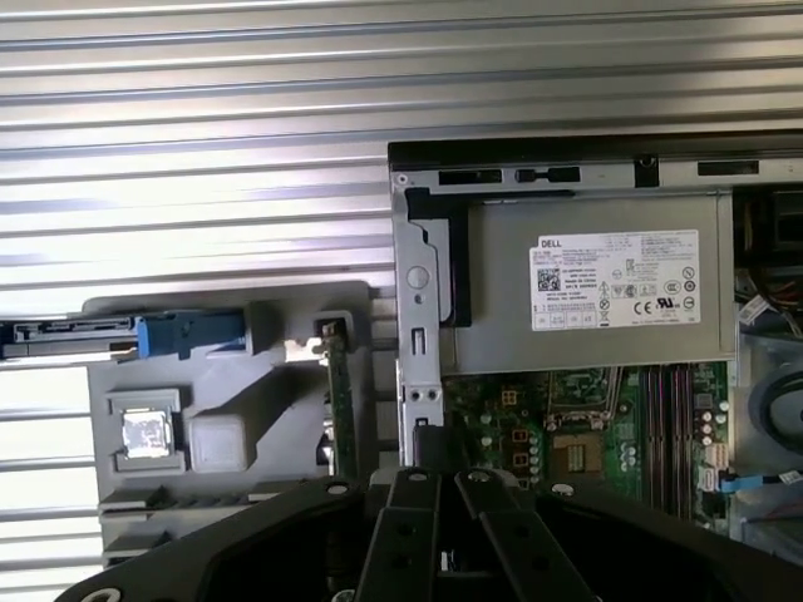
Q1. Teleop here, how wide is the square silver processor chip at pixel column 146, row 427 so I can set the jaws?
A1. Probably around 35 mm.

